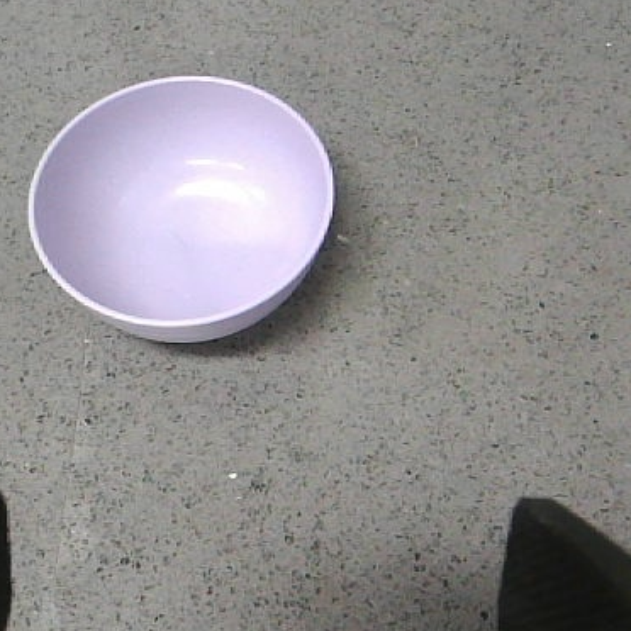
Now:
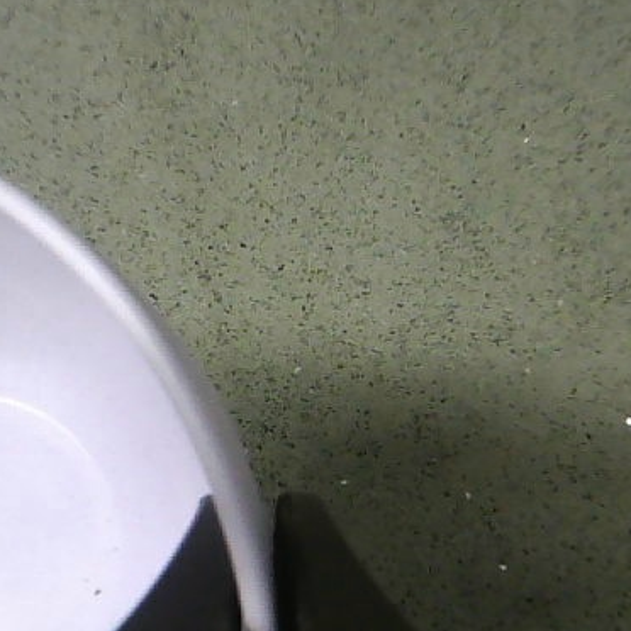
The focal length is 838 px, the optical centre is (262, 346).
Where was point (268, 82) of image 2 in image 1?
[240, 34]
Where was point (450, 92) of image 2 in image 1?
[402, 35]
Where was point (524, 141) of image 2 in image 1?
[470, 70]
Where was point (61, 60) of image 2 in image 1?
[55, 26]
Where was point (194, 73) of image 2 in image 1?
[174, 31]
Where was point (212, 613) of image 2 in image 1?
on the gripper
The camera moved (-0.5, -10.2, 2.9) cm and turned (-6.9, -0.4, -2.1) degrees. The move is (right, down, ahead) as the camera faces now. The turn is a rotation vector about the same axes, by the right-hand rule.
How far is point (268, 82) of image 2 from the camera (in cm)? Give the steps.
Same point in image 1: (240, 34)
Lens distortion: small
Without the rotation = (240, 34) rotated by (6.9, 0.4, 2.1) degrees = (259, -87)
Shift in y = -87 - 82 = -169 px
Pixels from centre = -87 - 346 = -433 px
Depth = (focal length · move down - pixels from centre · move ahead) / shift = (838 · (-10.2) - (-433) · 2.9) / (-169) = (-8547.6 - (-1255.7)) / (-169) = -7291.9 / (-169) = 43.1 cm
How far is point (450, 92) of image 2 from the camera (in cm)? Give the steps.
Same point in image 1: (402, 35)
Lens distortion: small
Without the rotation = (402, 35) rotated by (6.9, 0.4, 2.1) degrees = (430, -80)
Shift in y = -80 - 92 = -172 px
Pixels from centre = -80 - 346 = -426 px
Depth = (focal length · move down - pixels from centre · move ahead) / shift = (838 · (-10.2) - (-426) · 2.9) / (-172) = (-8547.6 - (-1235.4)) / (-172) = -7312.2 / (-172) = 42.5 cm
